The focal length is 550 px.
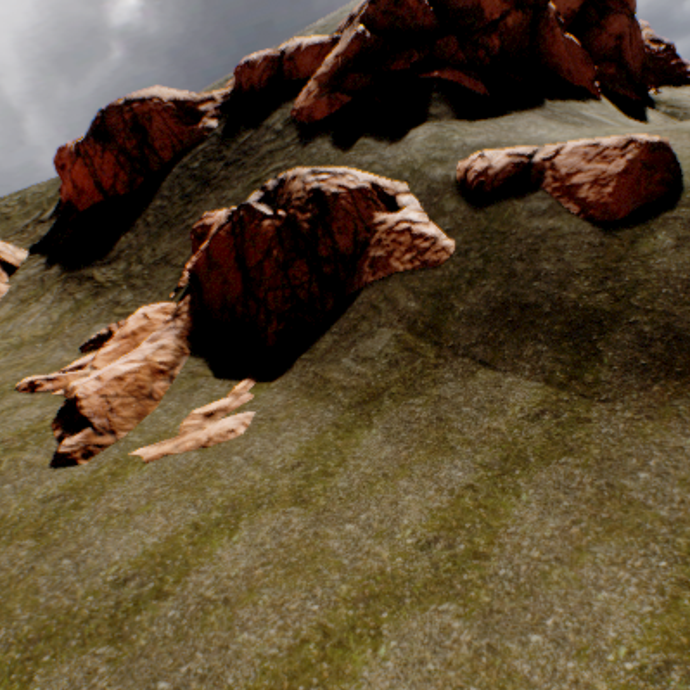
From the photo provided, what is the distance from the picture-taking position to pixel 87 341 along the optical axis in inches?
668

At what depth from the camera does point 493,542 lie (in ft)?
23.2

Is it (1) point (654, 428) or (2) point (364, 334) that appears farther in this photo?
(2) point (364, 334)

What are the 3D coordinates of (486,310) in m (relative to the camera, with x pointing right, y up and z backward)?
(2.91, 0.67, -11.07)

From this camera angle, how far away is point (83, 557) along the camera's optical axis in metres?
8.68

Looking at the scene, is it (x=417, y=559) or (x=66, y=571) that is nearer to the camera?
(x=417, y=559)

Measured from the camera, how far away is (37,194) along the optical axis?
33.2 meters

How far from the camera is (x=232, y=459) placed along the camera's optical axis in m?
10.3

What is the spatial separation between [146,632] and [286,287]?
804 cm

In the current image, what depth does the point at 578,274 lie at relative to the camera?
35.1 ft

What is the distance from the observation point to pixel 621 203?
11.3m

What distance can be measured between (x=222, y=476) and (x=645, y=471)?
22.8 feet

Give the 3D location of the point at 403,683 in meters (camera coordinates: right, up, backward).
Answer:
(0.63, -3.65, -5.60)

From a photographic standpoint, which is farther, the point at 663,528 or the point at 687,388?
the point at 687,388

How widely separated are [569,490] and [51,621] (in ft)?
24.2

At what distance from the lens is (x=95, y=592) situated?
797 cm

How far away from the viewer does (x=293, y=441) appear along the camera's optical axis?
10.3 m

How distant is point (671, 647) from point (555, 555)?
1.66 metres

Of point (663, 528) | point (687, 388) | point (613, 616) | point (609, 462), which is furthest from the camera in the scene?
point (687, 388)

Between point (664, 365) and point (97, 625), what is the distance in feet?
30.3

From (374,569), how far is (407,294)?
6.75m

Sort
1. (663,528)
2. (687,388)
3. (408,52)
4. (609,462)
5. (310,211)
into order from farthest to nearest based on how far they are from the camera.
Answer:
(408,52)
(310,211)
(687,388)
(609,462)
(663,528)

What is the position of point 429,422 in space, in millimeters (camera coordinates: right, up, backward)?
(1527, -1402, -9616)
